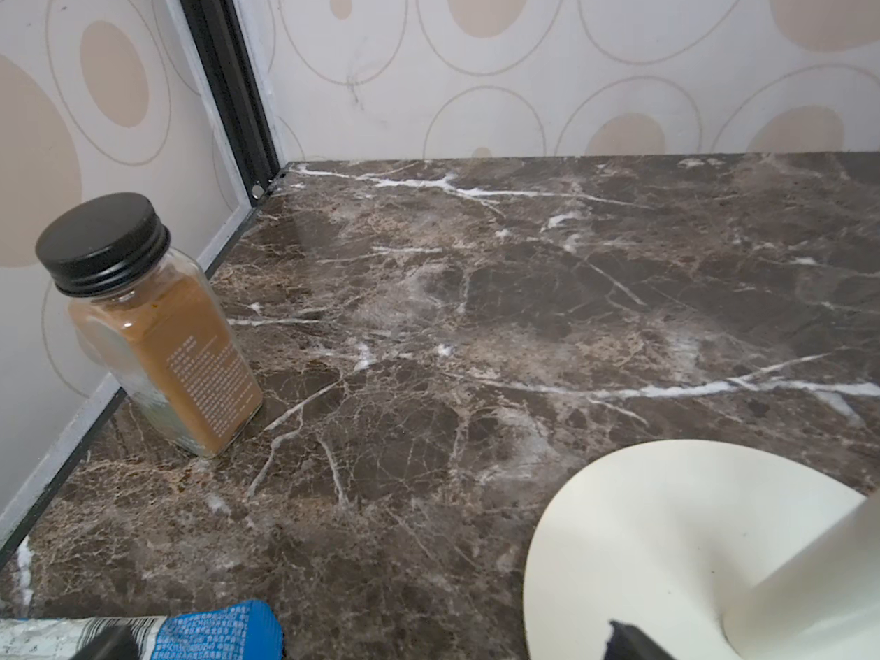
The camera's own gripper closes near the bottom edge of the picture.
**Question:** What's the distance between the gripper's fingertips and the blue packet at pixel (210, 656) (millimeters)? Reply in plain English.
**Answer:** The Euclidean distance from the gripper fingertips to the blue packet at pixel (210, 656) is 93 millimeters.

